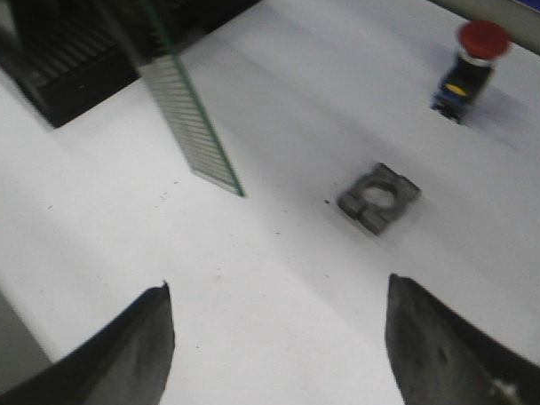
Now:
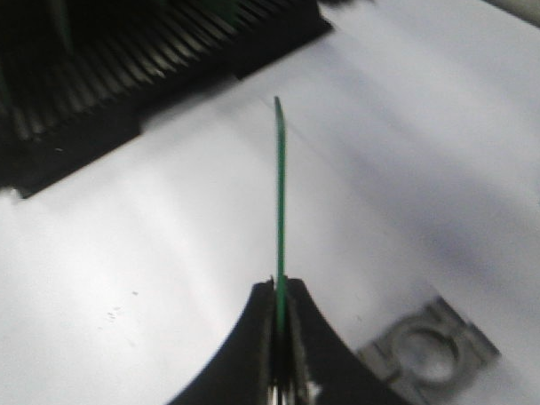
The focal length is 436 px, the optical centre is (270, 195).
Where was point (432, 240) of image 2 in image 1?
[371, 133]
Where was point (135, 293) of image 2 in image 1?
[175, 182]
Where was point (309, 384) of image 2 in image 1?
on the gripper
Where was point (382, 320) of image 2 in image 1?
[346, 180]
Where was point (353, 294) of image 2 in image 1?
[326, 168]
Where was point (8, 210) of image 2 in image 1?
[46, 136]
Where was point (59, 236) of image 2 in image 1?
[99, 151]
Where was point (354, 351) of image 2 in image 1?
[332, 199]
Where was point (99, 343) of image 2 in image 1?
[154, 215]
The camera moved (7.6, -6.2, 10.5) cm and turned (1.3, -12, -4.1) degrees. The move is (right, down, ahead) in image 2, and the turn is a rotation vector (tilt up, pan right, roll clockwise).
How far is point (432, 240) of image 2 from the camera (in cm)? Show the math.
Same point in image 1: (371, 133)
Lens distortion: small
Corrected for the turn = (371, 133) rotated by (-1.3, 12, 4.1) degrees = (477, 150)
Disparity in y = 150 - 240 = -90 px
Pixels from centre = 150 - 195 = -45 px
Depth = (focal length * move down - pixels from centre * move ahead) / disparity = (436 * (-6.2) - (-45) * 10.5) / (-90) = (-2703.2 - (-472.5)) / (-90) = -2230.7 / (-90) = 24.8 cm
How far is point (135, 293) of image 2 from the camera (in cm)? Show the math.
Same point in image 1: (175, 182)
Lens distortion: small
Corrected for the turn = (175, 182) rotated by (-1.3, 12, 4.1) degrees = (269, 189)
Disparity in x = 269 - 135 = 134 px
Pixels from centre = 269 - 270 = -1 px
Depth = (focal length * move right - pixels from centre * move ahead) / disparity = (436 * 7.6 - (-1) * 10.5) / 134 = (3313.6 - (-10.5)) / 134 = 3324.1 / 134 = 24.8 cm
